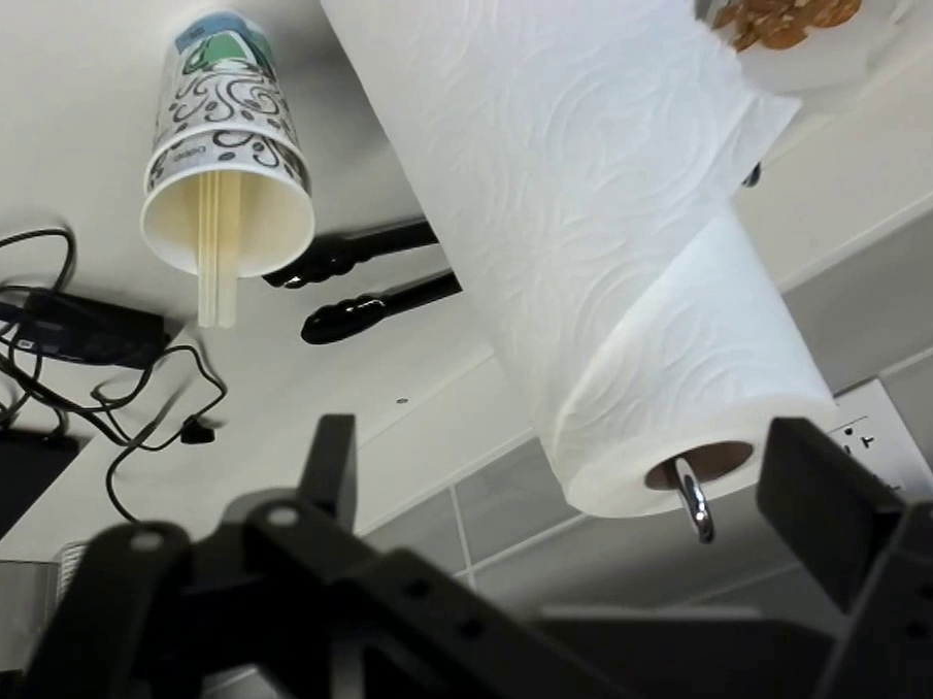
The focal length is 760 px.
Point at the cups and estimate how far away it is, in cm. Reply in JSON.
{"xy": [225, 124], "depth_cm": 37.3}
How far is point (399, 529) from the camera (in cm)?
94.1
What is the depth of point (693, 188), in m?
0.256
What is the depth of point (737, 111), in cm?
25.4
